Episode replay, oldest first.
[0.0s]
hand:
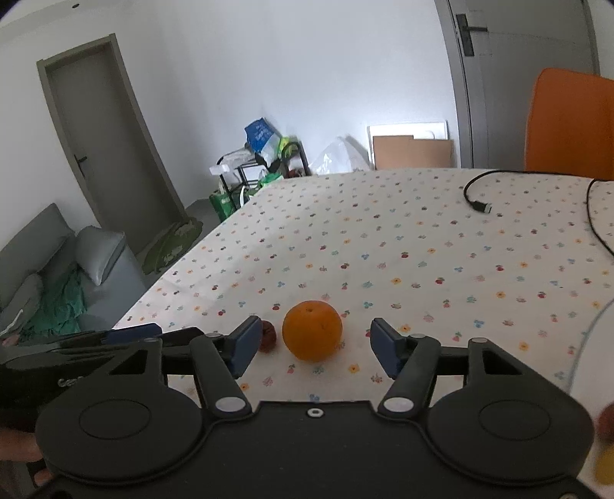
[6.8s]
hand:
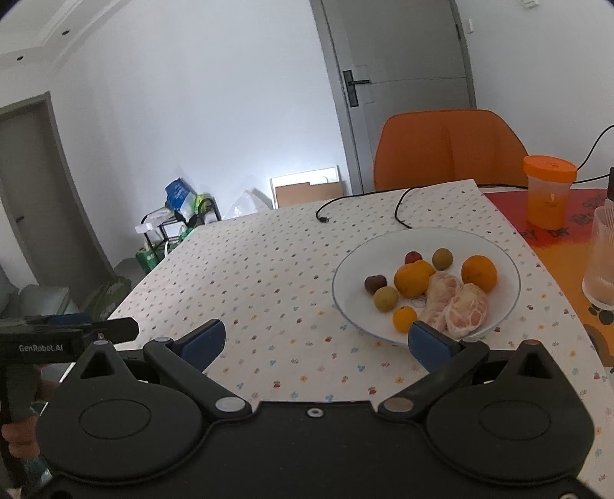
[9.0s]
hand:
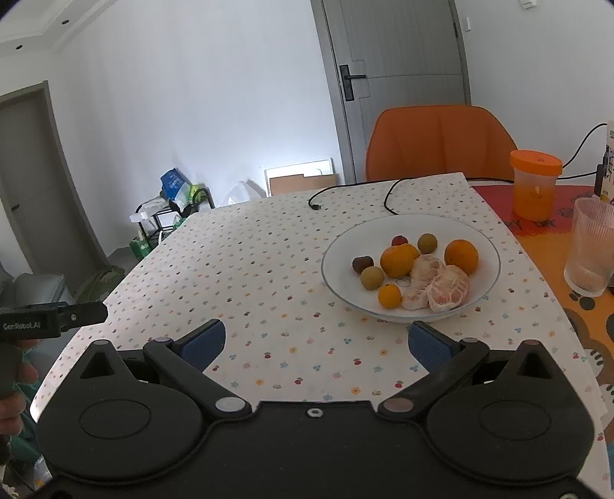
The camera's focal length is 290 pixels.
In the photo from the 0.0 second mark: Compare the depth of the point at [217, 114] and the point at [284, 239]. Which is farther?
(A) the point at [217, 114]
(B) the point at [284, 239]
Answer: A
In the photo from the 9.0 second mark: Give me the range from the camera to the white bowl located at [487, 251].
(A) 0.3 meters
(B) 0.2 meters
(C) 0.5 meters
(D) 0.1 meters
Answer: A
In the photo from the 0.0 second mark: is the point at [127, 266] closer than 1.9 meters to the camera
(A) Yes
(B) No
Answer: A
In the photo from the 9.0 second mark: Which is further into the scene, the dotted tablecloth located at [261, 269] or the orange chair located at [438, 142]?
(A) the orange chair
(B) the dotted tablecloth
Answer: A
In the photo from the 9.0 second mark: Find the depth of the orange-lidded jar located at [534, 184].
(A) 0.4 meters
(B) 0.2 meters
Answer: A
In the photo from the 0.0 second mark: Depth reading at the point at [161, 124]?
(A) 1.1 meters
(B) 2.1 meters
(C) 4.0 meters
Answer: B
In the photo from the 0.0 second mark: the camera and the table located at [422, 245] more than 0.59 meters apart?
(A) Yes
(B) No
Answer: B
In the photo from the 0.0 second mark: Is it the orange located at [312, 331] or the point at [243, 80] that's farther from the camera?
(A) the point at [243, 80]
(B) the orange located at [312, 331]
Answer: A
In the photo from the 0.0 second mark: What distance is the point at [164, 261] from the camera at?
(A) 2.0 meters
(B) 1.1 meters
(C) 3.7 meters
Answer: A
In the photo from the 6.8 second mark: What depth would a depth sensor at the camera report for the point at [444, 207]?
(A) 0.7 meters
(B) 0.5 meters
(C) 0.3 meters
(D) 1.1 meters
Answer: B
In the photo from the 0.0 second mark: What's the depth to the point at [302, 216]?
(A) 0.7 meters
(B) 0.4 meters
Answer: B
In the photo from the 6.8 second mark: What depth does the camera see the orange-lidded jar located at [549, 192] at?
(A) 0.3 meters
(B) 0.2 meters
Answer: A
